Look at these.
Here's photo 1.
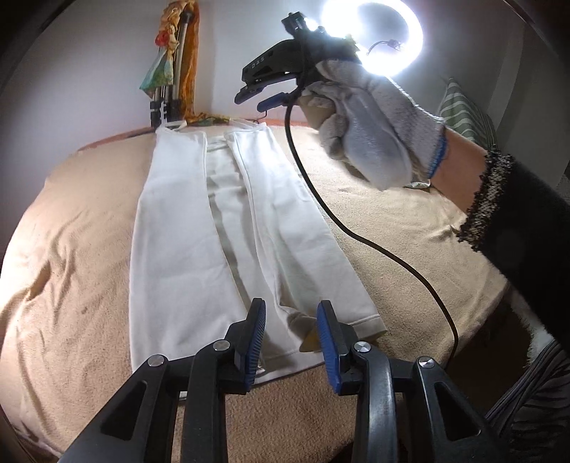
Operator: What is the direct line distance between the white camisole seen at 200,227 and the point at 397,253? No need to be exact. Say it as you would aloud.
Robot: twenty-three centimetres
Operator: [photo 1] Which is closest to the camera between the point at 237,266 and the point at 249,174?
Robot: the point at 237,266
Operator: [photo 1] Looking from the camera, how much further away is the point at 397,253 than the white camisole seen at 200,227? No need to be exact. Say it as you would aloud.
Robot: four centimetres
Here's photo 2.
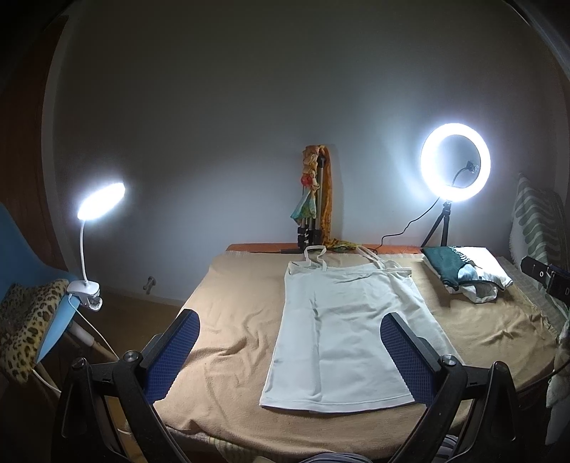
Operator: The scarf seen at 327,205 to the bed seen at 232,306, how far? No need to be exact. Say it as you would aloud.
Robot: forty-two centimetres
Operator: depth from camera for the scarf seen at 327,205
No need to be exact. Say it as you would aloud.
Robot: sixty-seven centimetres
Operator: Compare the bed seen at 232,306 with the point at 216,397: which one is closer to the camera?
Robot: the point at 216,397
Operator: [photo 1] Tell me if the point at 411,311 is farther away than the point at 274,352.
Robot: yes
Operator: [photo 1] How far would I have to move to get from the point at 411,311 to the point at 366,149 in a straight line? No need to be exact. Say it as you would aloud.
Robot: sixteen centimetres
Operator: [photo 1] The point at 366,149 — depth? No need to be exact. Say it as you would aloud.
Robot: sixteen centimetres
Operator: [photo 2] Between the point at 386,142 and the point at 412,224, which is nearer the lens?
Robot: the point at 386,142
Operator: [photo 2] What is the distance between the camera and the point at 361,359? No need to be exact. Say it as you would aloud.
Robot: thirty-three centimetres
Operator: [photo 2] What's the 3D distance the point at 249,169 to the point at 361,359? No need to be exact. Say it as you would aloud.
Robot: sixty-three centimetres
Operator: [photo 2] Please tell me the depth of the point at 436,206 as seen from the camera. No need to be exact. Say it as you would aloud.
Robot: sixty-seven centimetres
